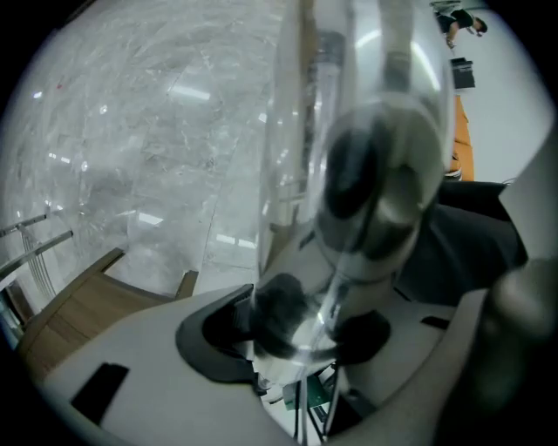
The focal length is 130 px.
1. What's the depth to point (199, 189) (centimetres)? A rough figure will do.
49 centimetres.
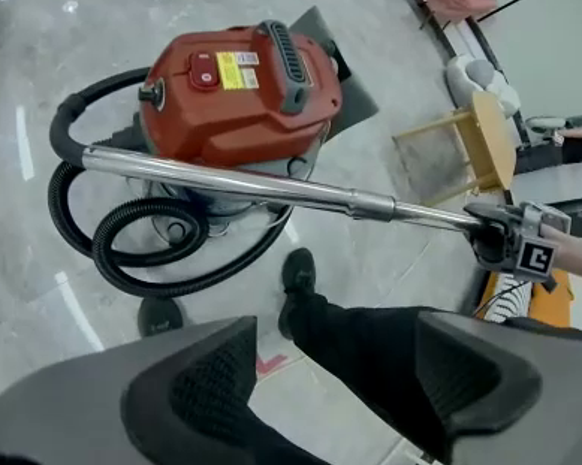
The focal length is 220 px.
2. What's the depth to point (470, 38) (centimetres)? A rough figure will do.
155 centimetres.
